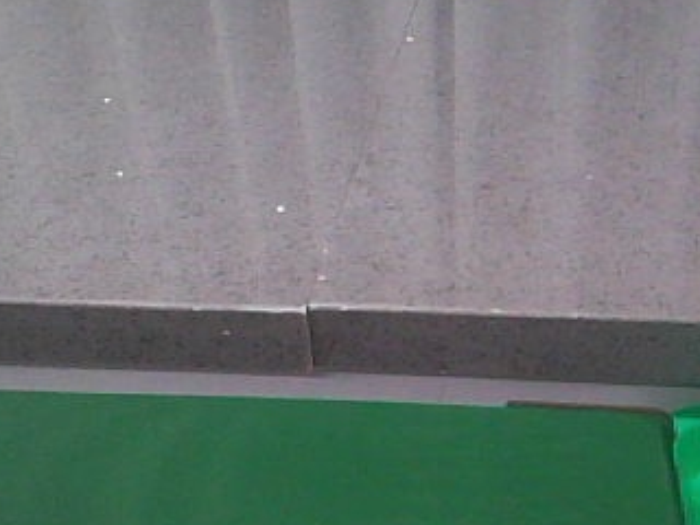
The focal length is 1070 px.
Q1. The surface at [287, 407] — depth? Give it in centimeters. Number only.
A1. 51.6

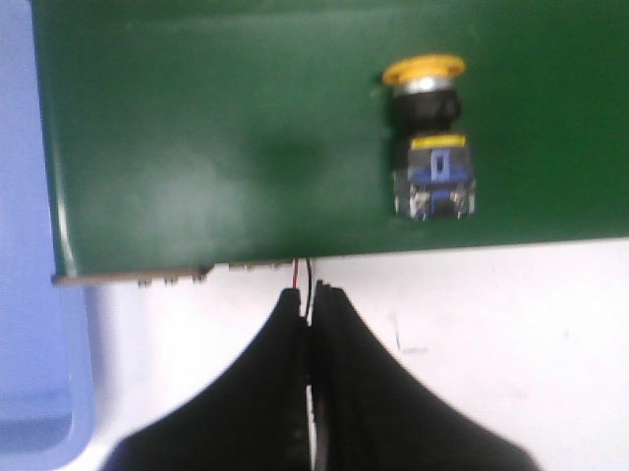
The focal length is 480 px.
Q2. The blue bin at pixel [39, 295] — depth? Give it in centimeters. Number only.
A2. 31.1

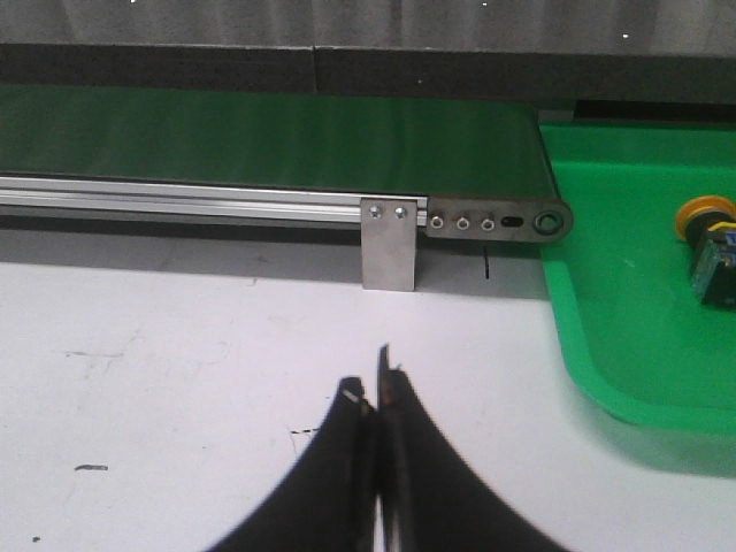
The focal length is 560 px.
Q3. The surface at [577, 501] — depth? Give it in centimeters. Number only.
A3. 24.8

